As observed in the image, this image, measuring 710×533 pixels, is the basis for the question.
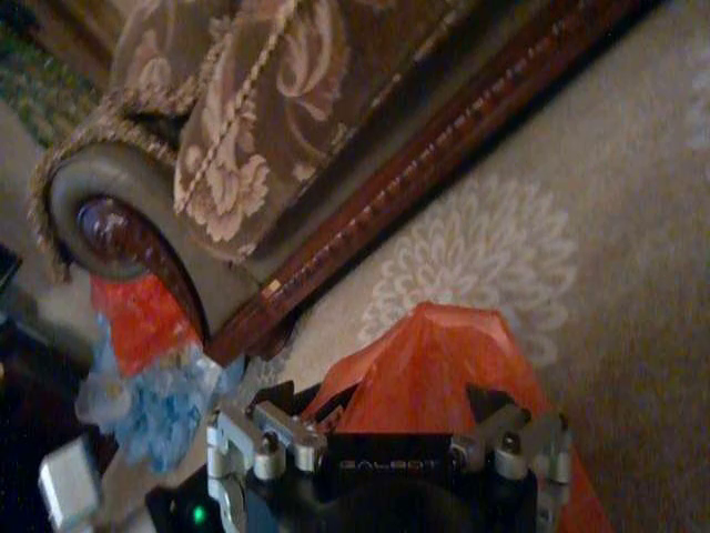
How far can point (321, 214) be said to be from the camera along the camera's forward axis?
2.598ft

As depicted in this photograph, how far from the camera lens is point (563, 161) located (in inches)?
24.74

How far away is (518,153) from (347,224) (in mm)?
364

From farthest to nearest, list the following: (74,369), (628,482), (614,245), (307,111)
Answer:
(74,369) → (307,111) → (614,245) → (628,482)

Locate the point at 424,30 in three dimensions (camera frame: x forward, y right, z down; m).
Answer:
(0.513, 0.094, -0.260)

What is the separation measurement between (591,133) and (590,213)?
5.32 inches

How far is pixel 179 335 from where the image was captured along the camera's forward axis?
3.469 feet

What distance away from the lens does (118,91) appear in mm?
744

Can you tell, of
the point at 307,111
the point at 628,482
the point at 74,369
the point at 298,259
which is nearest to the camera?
the point at 628,482

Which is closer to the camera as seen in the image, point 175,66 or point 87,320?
point 175,66

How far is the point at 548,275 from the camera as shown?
55.1 centimetres

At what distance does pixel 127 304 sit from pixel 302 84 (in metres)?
0.995

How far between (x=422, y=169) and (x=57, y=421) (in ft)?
6.787

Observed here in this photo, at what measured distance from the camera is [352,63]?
0.545 m

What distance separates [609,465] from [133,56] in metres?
0.943

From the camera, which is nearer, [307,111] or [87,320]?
[307,111]

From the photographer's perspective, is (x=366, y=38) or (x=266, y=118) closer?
(x=366, y=38)

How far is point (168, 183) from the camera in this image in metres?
0.777

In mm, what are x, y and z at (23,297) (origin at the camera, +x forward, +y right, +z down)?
(1817, -1698, 92)

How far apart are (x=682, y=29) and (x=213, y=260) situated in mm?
939

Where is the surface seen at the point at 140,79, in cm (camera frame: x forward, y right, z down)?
(72.3, -44.0, -29.3)

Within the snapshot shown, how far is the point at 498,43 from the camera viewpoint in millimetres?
607

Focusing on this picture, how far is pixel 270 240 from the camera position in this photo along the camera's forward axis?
81.8 cm
